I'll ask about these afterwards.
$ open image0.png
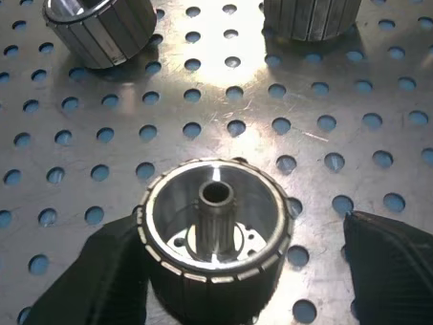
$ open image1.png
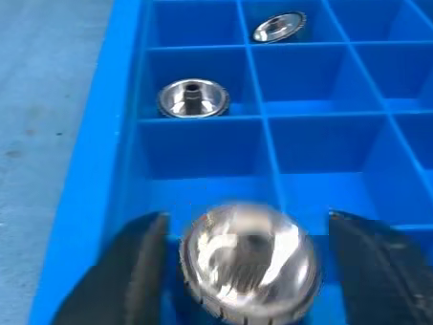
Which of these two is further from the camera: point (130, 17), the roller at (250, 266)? Point (130, 17)
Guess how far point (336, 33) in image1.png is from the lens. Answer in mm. About 210 millimetres
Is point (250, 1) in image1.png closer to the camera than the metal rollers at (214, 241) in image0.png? No
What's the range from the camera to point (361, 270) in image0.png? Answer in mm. About 96 millimetres
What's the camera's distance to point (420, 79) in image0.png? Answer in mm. About 139 millimetres
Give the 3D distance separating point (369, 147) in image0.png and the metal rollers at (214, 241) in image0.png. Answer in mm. About 63 millimetres
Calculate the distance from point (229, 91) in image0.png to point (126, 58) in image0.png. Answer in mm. About 44 millimetres
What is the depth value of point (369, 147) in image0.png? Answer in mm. About 125 millimetres
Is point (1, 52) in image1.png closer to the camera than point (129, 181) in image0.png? No
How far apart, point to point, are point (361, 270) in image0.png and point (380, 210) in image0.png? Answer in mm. About 25 millimetres
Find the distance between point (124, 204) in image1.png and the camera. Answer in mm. About 123 millimetres
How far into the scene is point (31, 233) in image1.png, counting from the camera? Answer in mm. About 165 millimetres
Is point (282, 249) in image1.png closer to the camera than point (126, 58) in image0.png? Yes
